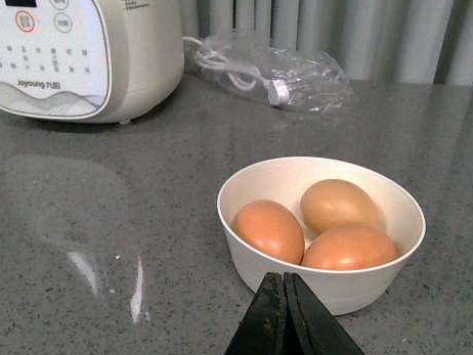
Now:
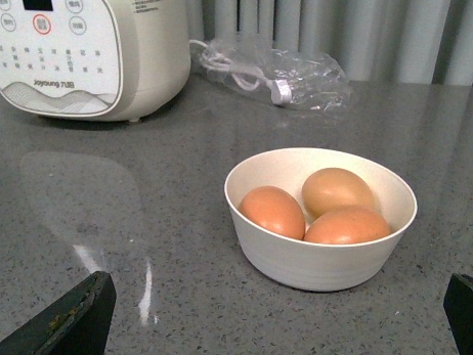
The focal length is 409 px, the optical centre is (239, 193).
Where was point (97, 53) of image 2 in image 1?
[84, 53]
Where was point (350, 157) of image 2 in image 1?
[352, 167]
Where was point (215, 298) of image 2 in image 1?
[206, 323]
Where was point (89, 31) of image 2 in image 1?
[75, 29]
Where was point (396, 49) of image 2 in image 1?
[397, 48]
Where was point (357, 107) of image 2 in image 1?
[357, 109]
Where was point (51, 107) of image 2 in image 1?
[36, 109]
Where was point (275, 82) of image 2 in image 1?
[273, 82]
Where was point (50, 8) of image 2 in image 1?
[33, 4]
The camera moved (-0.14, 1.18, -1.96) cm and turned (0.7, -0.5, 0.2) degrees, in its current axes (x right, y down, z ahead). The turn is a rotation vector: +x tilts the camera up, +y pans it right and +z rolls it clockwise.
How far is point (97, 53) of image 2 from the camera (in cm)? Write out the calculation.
In image 1: (84, 53)
Lens distortion: small
Corrected for the turn = (84, 53) rotated by (-0.7, 0.5, -0.2) degrees = (88, 60)
Shift in x = 88 - 97 = -9 px, too small to triangulate
Depth by eye ≈ 39.6 cm
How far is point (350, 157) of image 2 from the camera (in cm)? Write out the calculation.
In image 1: (352, 167)
Lens distortion: small
Corrected for the turn = (352, 167) rotated by (-0.7, 0.5, -0.2) degrees = (356, 172)
Shift in y = 172 - 157 = 15 px
Pixels from centre = 172 - 193 = -21 px
Depth = (focal length · move down - pixels from centre · move ahead) / shift = (409 · 1.18 - (-21) · (-1.96)) / 15 = (482.62 - 41.16) / 15 = 441.46 / 15 = 29.4 cm
